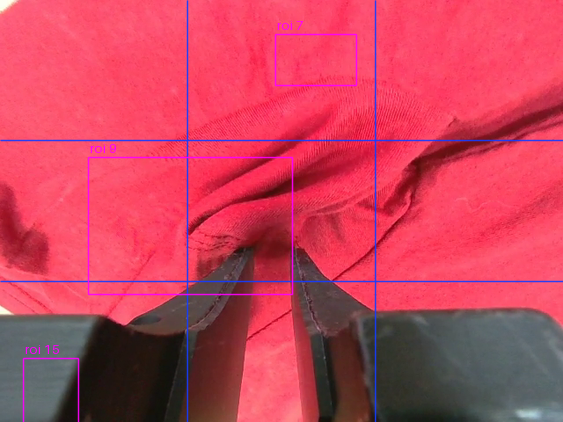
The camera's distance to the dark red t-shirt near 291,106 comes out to 11.7 centimetres.
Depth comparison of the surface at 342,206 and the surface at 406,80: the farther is the surface at 342,206.
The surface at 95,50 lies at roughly 12.3 centimetres from the camera.
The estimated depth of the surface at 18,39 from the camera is 12.6 centimetres.
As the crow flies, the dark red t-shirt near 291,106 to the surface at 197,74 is 3.6 centimetres.
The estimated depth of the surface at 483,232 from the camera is 14.0 centimetres.
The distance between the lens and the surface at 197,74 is 12.2 centimetres.
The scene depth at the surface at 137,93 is 12.8 centimetres.
